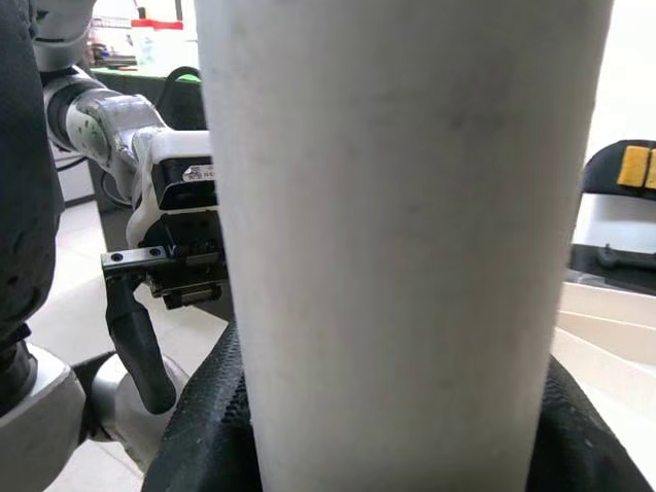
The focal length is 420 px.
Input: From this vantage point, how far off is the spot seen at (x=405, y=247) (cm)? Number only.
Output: 4.8
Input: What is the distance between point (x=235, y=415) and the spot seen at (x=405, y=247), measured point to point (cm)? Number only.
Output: 3.7
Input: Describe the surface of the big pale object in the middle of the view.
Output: It is a mostly plain off-white surface with faint grey smudges.
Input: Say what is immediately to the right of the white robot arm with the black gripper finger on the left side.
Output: A large off-white, tapered cylindrical object is to the right of that arm.
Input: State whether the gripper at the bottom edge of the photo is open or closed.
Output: Its black fingers are held apart, with the large pale object between them.
